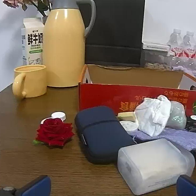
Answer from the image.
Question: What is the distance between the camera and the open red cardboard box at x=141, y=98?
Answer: The camera is 40.5 cm from the open red cardboard box at x=141, y=98.

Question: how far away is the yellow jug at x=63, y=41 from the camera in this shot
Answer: Estimated at 52.5 cm.

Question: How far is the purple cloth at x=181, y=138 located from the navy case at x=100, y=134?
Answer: approx 11.8 cm

